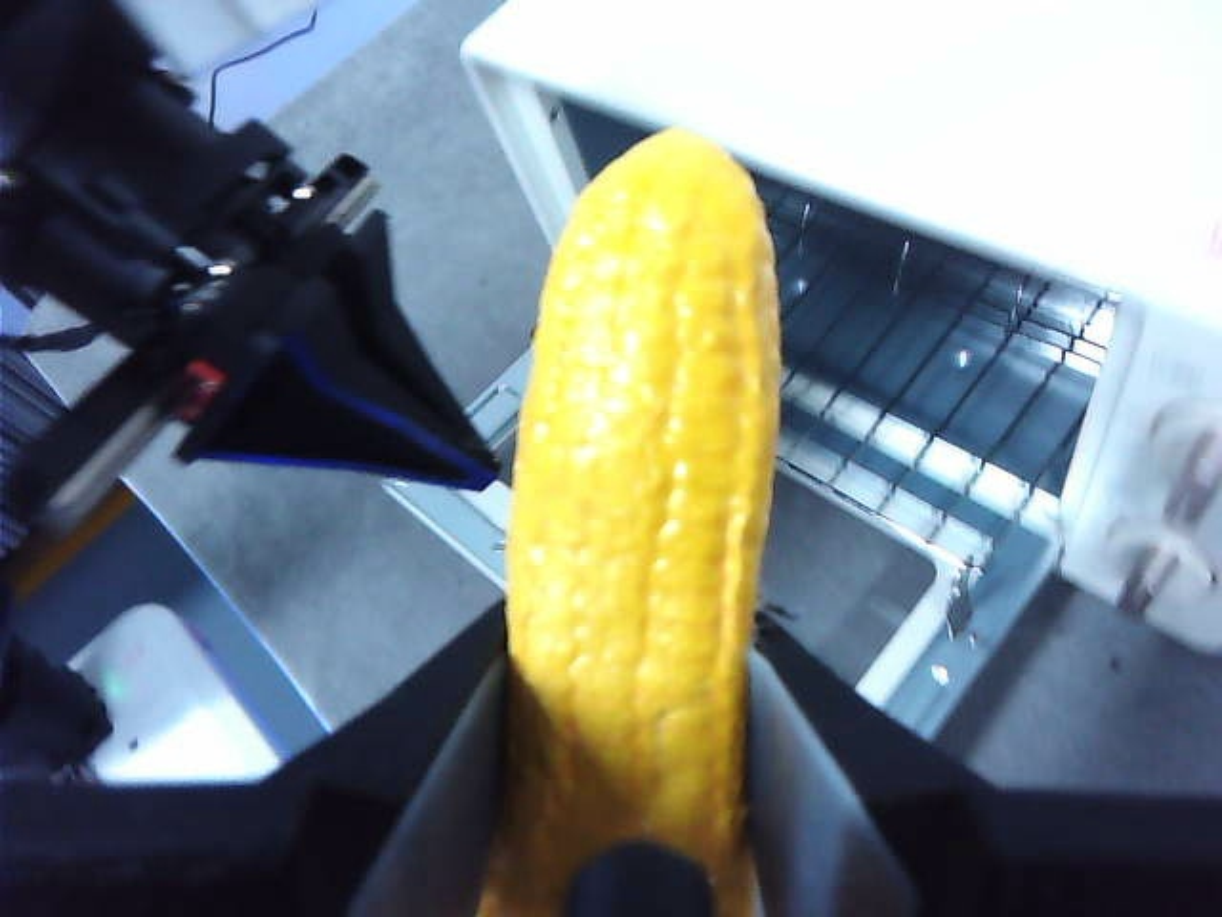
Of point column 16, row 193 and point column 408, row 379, point column 16, row 193 is higher.
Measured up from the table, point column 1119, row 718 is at zero centimetres.
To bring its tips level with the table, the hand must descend twenty-eight centimetres.
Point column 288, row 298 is twenty-four centimetres above the table.
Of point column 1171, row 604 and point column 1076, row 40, point column 1171, row 604 is lower.
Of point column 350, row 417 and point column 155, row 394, point column 350, row 417 is lower.
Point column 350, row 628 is zero centimetres above the table.
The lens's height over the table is forty centimetres.
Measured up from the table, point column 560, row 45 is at twenty-one centimetres.
